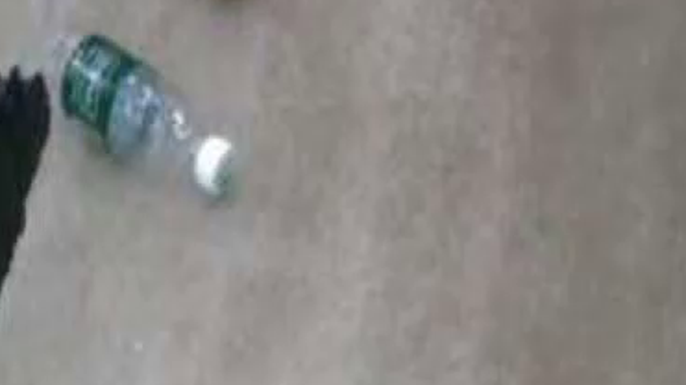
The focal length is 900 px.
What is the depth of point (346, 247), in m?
0.668
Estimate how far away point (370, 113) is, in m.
0.731
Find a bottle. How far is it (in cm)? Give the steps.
Position in the image: (141, 111)
Edges: (61, 48), (224, 196)
Apparent span = √((224 - 61)² + (196 - 48)²) = 220 px
True span ≈ 16.2 cm
Depth = focal length · true span / apparent span = 900 · 16.2 / 220 = 66.3 cm
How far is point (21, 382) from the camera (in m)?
0.650
